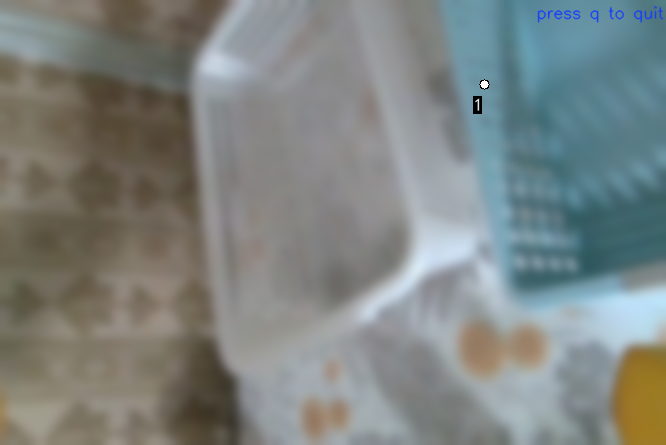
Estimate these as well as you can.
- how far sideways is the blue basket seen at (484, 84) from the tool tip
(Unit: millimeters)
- Estimate: 120 millimetres right.
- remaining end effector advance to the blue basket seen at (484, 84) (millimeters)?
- Around 306 millimetres forward.
